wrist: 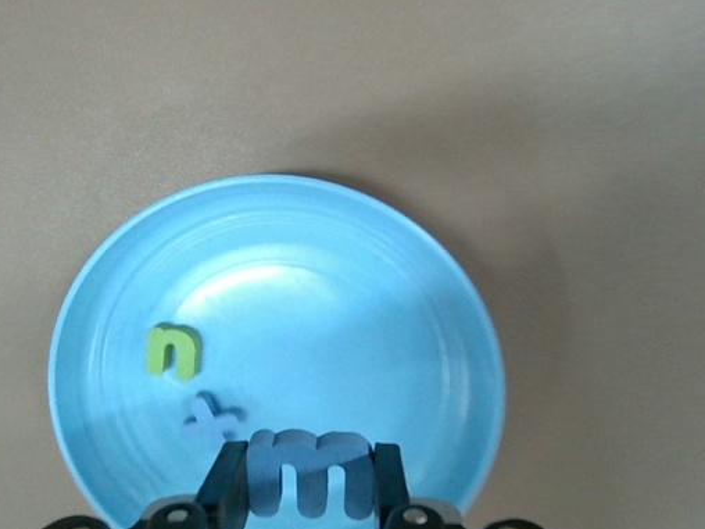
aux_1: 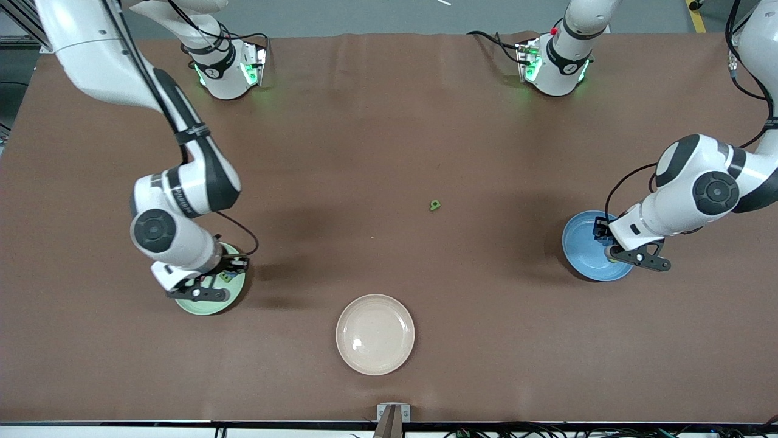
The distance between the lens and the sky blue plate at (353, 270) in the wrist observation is 9.6 in.
